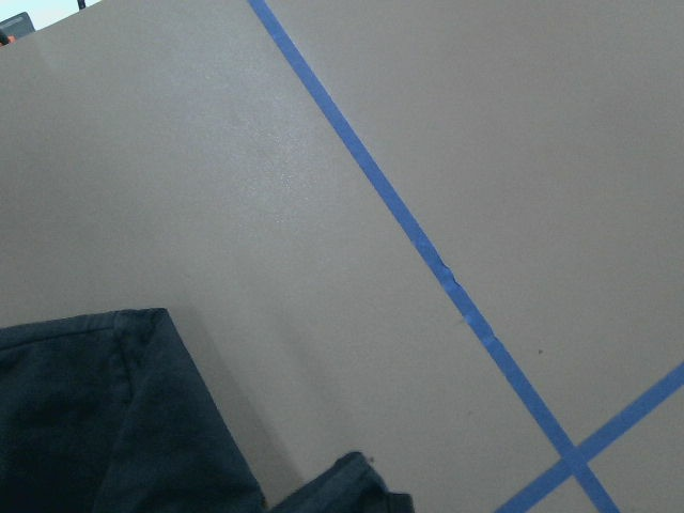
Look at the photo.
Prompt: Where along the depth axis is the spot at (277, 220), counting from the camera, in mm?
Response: About 300 millimetres.

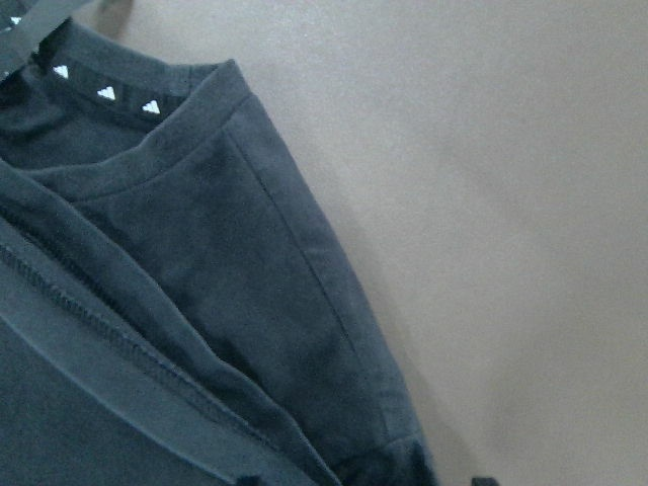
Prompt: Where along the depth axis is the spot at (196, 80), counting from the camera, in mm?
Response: About 177 millimetres.

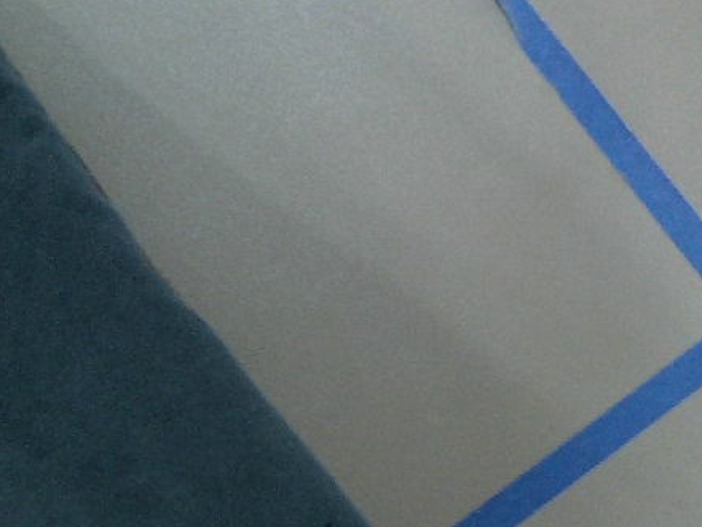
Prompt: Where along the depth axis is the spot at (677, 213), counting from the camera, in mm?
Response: About 201 millimetres.

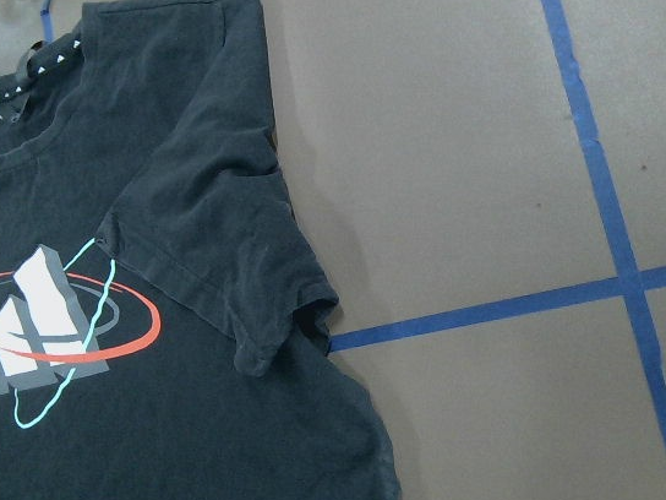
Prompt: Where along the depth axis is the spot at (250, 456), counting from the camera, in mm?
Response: About 356 millimetres.

